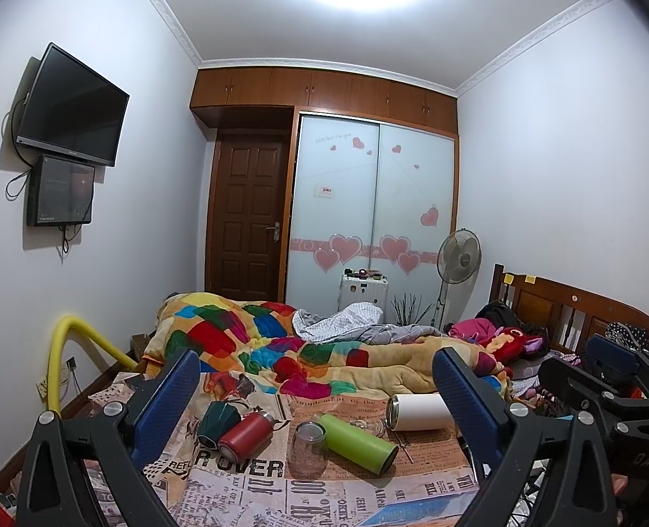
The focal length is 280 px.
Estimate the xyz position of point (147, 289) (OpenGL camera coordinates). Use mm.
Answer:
(-1356, -194, -1820)

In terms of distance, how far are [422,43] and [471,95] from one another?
29.77 inches

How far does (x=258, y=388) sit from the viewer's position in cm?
72.0

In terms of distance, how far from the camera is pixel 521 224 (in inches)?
58.94

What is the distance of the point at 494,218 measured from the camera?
1835 mm

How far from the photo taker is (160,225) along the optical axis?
1.996 meters

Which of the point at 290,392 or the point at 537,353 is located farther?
the point at 537,353

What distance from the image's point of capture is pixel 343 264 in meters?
2.444

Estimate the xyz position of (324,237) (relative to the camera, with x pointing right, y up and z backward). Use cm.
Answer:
(-0.3, 22.4, -241.3)

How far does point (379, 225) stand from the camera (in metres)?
2.416

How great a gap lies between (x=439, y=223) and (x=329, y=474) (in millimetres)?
2420

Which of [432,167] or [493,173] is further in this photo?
[432,167]

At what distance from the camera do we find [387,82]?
2.207 metres

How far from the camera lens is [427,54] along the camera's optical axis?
1.710m

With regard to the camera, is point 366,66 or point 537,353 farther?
point 366,66

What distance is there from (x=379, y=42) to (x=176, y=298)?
7.577ft

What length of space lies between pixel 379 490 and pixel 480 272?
203.4cm

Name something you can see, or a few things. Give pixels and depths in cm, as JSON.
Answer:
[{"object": "fan", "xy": [459, 255], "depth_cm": 192.6}, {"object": "colourful quilt", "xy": [280, 341], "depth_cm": 111.0}, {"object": "green bottle", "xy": [359, 442], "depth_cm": 42.7}, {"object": "dark green cup", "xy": [218, 421], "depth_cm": 44.2}, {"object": "newspaper-print table", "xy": [270, 491], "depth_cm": 34.7}, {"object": "white cup", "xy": [420, 412], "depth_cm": 49.9}]
